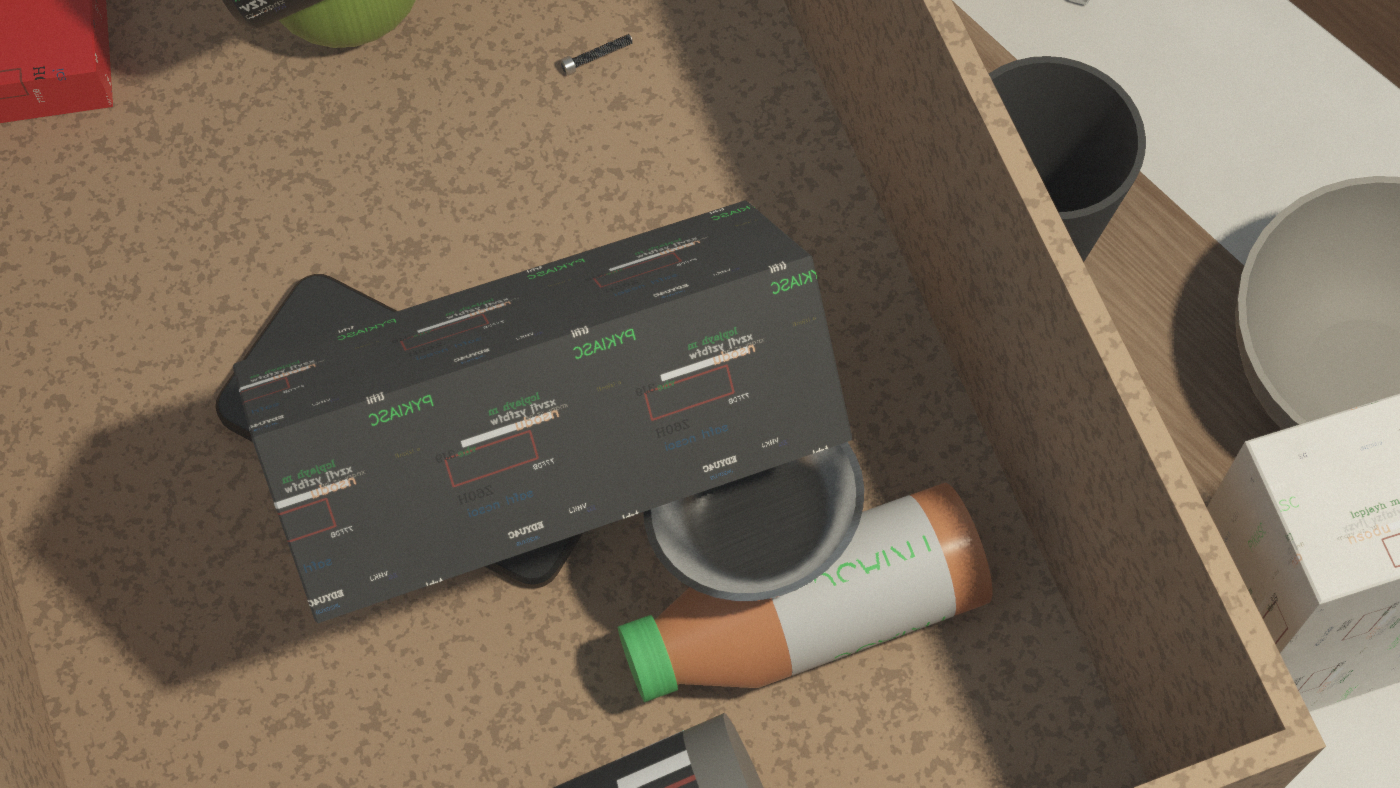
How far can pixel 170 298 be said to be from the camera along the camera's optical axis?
0.91 m

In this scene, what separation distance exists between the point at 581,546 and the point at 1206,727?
258mm

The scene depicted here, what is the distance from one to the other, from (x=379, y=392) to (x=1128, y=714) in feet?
1.01

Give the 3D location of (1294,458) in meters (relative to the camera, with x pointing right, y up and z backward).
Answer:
(0.189, -0.020, -0.693)

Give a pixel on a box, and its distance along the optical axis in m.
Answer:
[542, 405], 0.732 m

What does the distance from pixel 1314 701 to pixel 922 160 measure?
25.2cm

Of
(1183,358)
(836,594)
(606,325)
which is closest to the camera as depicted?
(606,325)

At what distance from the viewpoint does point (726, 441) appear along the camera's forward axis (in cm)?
75.6

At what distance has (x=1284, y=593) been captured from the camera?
70.1 cm

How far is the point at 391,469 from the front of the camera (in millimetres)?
724

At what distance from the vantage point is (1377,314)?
2.945 feet

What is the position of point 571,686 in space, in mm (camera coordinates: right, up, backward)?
(-49, -112, -839)

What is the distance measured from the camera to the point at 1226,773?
2.147ft

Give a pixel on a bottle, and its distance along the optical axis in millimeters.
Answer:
(828, 617), 803 millimeters

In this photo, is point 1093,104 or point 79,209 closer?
point 1093,104

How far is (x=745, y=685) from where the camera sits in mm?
814

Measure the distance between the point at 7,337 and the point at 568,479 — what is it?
0.29 meters

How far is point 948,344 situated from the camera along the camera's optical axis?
2.920ft

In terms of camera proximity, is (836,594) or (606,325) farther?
(836,594)
